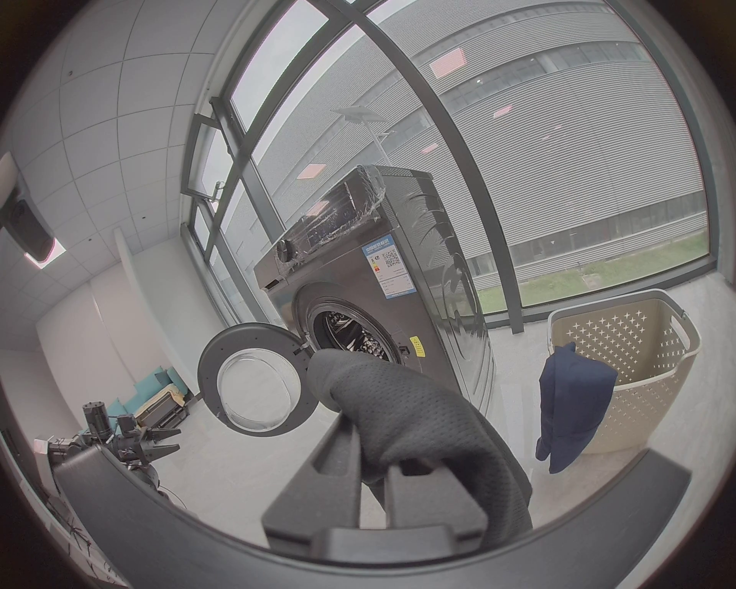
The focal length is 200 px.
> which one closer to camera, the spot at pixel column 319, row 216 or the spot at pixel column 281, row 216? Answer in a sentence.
Weighing the spot at pixel column 319, row 216 against the spot at pixel column 281, row 216 for camera distance, the nearer is the spot at pixel column 319, row 216.
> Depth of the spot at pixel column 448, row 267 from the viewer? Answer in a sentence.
From where the picture was taken, the spot at pixel column 448, row 267 is about 463 millimetres away.
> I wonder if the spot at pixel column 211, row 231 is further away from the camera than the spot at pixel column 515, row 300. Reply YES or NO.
YES.
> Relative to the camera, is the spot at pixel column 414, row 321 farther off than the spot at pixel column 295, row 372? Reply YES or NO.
NO.
